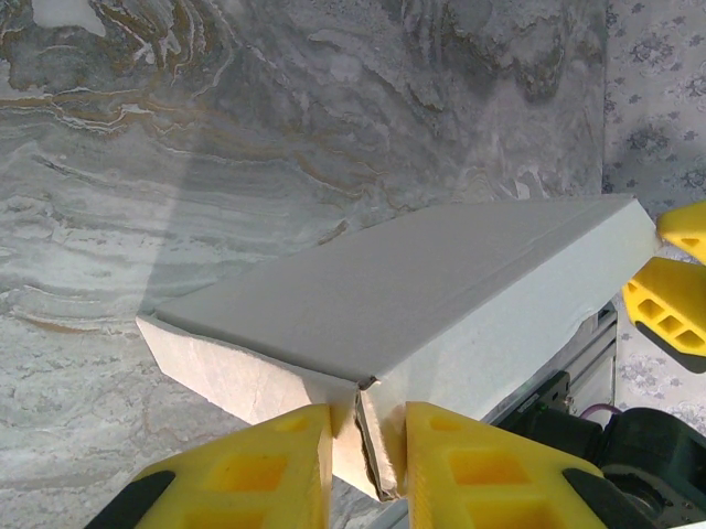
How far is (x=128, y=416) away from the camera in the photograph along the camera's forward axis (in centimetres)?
17.6

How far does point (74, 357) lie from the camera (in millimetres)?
161

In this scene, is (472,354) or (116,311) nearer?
(472,354)

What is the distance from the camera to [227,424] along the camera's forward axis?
8.19 inches

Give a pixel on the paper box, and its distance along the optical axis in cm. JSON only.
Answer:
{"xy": [420, 276], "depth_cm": 14.7}

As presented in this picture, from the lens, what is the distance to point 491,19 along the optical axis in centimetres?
34.2

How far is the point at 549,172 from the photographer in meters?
0.443

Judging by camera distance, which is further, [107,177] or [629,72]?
[629,72]

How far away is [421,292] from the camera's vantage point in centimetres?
13.2

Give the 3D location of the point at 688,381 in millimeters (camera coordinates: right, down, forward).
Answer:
(472, 167, 611)

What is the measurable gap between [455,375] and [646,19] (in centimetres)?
68.3

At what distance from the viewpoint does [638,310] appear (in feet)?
0.768

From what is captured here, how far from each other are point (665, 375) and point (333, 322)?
2.298ft

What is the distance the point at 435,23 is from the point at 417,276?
225mm

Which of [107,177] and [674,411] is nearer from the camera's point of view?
[107,177]

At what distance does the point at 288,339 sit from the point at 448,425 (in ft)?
0.178

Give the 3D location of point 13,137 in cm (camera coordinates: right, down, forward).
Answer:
(-11.5, -4.3, 14.3)

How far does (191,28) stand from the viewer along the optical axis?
0.180 metres
